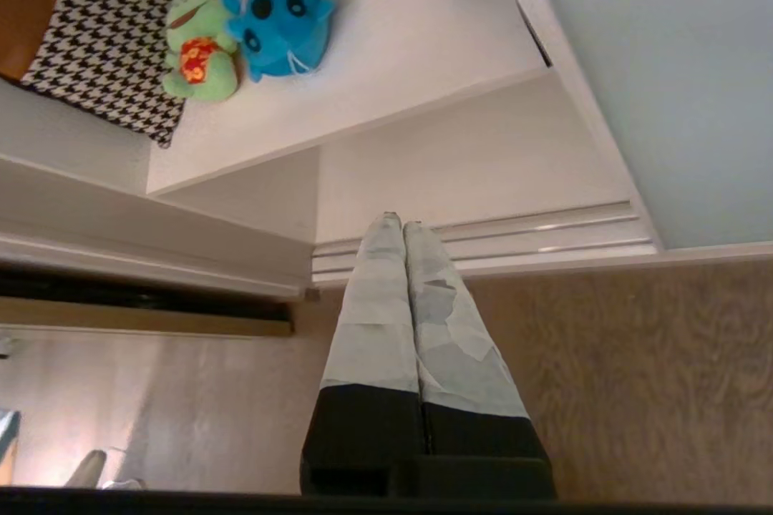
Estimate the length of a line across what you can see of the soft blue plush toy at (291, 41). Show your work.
Physical span ≈ 10.8 cm
Opposite edges: (238, 41), (326, 41)
Apparent span = 326 − 238 = 88 px
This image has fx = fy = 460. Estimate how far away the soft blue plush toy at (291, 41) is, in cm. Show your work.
Depth = focal length × physical span ÷ apparent span = 460 × 10.8 ÷ 88 = 56.5 cm
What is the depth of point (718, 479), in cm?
71.6
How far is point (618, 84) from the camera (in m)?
0.288
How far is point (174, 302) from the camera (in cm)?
108.7
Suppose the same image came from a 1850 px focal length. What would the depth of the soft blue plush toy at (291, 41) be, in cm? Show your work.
Depth = focal length × physical span ÷ apparent span = 1850 × 10.8 ÷ 88 = 227.0 cm
